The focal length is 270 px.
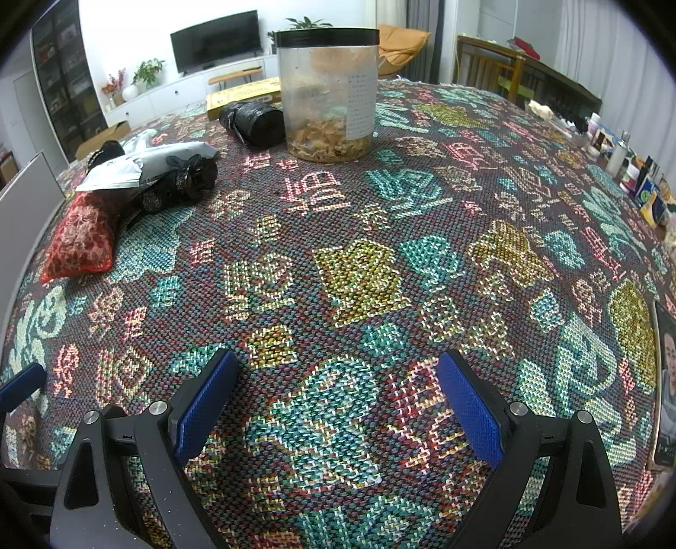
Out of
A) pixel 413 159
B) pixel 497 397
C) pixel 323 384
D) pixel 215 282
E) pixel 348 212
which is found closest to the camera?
pixel 497 397

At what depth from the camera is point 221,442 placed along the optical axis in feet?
0.29

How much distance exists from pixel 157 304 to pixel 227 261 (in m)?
0.05

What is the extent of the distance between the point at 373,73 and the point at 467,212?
0.13m

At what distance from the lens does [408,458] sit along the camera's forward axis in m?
0.09

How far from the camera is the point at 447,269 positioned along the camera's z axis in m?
0.14

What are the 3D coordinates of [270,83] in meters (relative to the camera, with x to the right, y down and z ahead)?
(-0.112, -0.322, 0.357)

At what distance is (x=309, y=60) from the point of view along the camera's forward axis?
0.474ft

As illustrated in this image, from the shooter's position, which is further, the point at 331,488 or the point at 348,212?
the point at 348,212

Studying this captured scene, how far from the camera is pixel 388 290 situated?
5.27 inches

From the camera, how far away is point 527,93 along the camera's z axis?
124.3cm

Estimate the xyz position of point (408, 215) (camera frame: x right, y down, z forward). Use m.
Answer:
(0.046, -0.038, 0.168)

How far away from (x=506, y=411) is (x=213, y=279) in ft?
0.49

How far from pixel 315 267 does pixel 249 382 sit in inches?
2.72

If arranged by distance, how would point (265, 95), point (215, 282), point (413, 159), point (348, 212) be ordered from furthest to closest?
point (265, 95), point (413, 159), point (348, 212), point (215, 282)

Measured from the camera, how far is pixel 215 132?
0.910 feet

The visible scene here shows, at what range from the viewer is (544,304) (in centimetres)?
12.0

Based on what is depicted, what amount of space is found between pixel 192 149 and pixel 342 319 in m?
0.19

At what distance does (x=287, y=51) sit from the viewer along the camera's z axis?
0.14 meters

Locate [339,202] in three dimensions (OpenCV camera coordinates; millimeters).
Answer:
(1, -48, 175)

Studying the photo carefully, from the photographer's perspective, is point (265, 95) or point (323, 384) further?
point (265, 95)

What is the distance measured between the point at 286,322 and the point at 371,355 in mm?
42

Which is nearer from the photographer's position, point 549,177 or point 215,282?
point 215,282
